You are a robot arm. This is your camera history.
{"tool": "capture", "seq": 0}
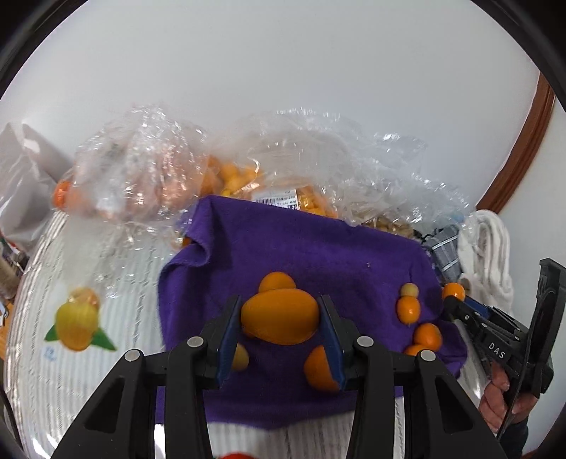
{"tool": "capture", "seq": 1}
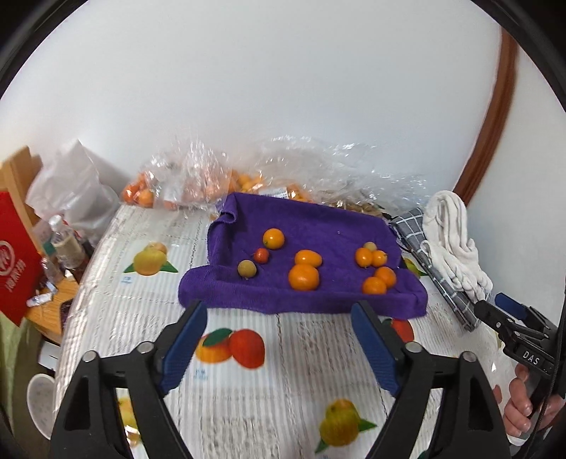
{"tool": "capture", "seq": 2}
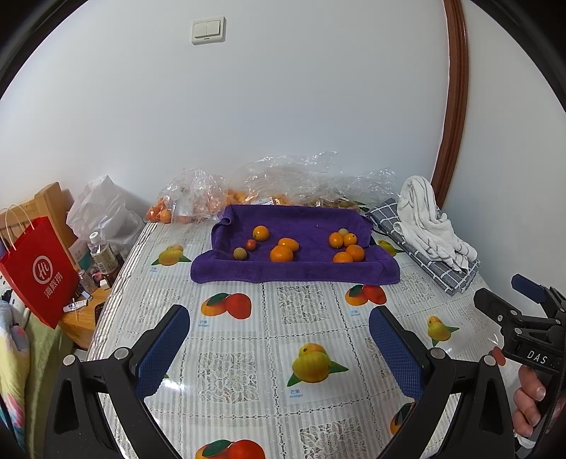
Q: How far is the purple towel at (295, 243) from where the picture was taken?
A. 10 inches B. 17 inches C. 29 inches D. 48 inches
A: B
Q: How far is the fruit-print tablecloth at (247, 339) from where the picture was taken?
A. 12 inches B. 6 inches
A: A
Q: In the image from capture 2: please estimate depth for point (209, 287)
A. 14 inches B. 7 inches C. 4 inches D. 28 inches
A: A
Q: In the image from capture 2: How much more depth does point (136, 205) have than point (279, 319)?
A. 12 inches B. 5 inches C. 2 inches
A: A
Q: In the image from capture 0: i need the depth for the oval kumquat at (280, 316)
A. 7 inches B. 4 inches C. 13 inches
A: B
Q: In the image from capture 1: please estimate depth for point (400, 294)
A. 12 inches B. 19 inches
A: A
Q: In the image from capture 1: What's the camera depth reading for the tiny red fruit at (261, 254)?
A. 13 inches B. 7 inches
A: A
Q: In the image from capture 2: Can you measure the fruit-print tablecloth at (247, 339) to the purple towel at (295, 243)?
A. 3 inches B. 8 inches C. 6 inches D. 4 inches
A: B
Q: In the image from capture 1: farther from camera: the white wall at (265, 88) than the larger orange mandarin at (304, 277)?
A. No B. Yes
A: B
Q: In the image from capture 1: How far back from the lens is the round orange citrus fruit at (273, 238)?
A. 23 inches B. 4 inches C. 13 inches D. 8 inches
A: C
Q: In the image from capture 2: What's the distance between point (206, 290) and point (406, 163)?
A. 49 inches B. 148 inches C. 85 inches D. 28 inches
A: D
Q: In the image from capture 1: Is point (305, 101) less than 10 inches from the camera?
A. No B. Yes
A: A
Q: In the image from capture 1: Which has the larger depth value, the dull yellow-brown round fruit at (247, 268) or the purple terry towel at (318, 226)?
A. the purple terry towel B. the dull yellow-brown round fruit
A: A
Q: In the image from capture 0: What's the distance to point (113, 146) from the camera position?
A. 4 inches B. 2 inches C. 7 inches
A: C
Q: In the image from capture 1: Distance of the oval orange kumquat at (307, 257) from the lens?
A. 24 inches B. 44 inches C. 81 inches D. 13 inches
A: D
